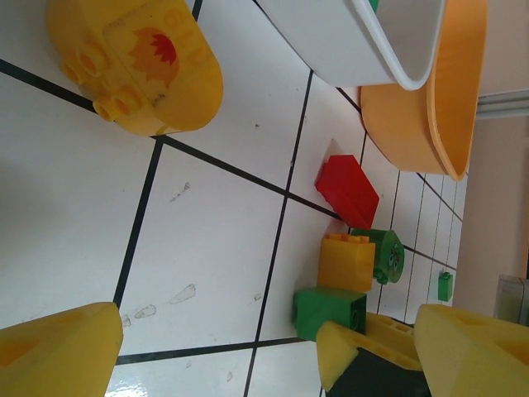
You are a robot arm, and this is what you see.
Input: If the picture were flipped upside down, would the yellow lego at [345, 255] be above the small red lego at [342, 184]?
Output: Yes.
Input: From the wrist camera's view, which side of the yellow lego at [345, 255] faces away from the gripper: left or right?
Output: Right.
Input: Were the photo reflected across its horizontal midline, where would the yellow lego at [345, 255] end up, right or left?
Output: Right.
